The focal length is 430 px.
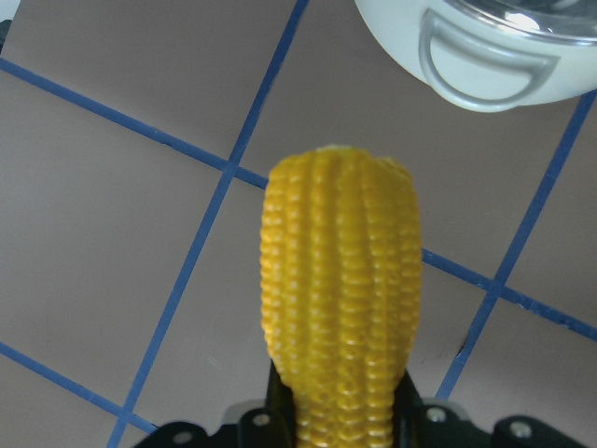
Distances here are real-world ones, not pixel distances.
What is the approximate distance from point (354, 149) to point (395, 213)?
2.5 centimetres

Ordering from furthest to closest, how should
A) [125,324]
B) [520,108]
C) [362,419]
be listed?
[125,324], [520,108], [362,419]

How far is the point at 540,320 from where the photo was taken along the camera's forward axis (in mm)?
341

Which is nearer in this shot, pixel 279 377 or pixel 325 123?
pixel 279 377

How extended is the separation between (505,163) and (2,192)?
0.434m

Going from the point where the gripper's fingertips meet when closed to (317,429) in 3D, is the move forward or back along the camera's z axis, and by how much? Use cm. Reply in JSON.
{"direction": "back", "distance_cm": 3.0}

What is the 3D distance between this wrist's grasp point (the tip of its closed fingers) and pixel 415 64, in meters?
0.206

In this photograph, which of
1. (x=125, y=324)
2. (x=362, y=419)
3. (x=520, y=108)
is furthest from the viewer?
(x=125, y=324)

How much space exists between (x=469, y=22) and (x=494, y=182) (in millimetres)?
158

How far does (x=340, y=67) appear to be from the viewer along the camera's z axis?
0.351 metres

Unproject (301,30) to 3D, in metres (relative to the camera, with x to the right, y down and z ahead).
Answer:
(-0.001, -0.158, 0.353)

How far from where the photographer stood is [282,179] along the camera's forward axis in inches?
5.49

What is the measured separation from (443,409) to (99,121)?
36.5 centimetres

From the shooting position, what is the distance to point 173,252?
373 mm

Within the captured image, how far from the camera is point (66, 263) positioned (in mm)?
384

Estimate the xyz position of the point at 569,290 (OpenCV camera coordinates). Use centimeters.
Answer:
(21.0, 5.3, 33.8)

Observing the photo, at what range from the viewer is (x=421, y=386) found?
35.4cm

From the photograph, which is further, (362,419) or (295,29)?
(295,29)

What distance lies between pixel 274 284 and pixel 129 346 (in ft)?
0.976

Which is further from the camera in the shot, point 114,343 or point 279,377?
point 114,343

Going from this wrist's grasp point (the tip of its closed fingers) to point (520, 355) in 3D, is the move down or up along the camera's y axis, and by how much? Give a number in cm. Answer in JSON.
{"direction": "down", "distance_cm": 4.7}

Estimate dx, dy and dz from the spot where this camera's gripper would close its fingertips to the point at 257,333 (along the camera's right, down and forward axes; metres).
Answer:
(-0.050, 0.035, 0.207)

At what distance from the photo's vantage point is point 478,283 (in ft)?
1.134

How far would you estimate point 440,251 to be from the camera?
0.348 meters

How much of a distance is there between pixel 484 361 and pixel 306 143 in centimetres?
22.9

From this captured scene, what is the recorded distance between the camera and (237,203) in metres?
0.365

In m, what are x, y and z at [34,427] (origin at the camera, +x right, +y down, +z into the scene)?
(-0.247, 0.187, 0.394)
